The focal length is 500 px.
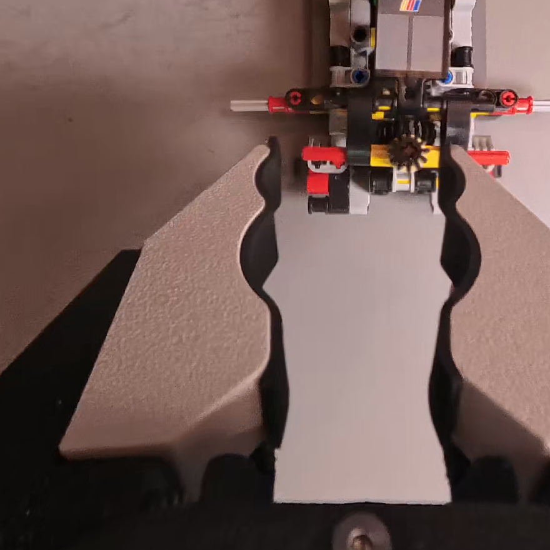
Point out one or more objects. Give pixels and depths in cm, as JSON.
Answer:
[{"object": "dark gear", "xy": [407, 147], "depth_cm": 15.6}]

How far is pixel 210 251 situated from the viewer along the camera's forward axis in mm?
97

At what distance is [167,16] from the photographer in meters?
0.215

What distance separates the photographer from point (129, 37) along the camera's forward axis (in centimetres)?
22.0

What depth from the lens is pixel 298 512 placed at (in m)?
0.057

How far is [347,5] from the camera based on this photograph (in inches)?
7.12

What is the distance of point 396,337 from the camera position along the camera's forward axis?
216mm

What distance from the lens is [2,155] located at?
23.6cm
